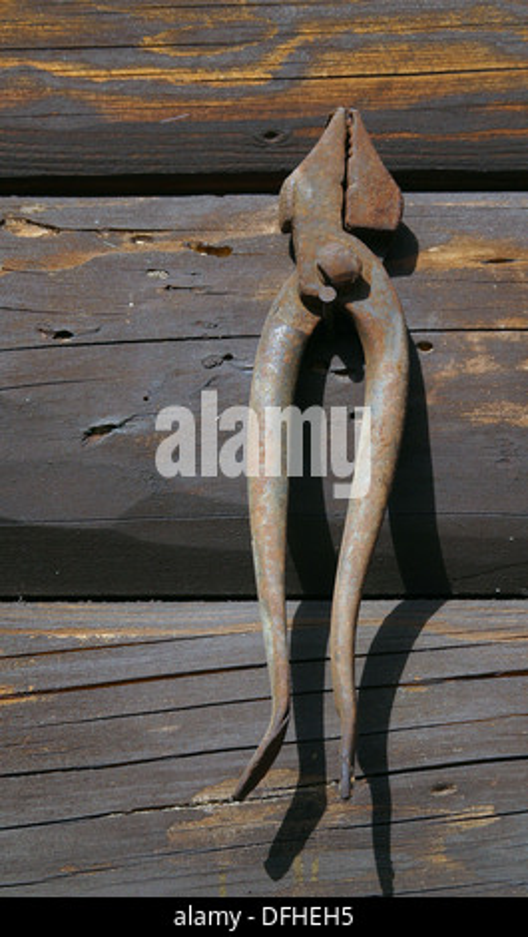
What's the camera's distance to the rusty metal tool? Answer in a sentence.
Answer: The scene depth at the rusty metal tool is 64.5 centimetres.
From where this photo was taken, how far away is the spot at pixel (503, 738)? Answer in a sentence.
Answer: The depth of the spot at pixel (503, 738) is 63.7 centimetres.
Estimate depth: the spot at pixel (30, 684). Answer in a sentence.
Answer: The distance from the camera to the spot at pixel (30, 684) is 64.9 centimetres.
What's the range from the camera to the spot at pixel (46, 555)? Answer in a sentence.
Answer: Along the camera's viewing axis, the spot at pixel (46, 555) is 66.3 centimetres out.
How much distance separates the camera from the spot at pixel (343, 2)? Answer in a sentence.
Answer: The scene depth at the spot at pixel (343, 2) is 70.3 centimetres.
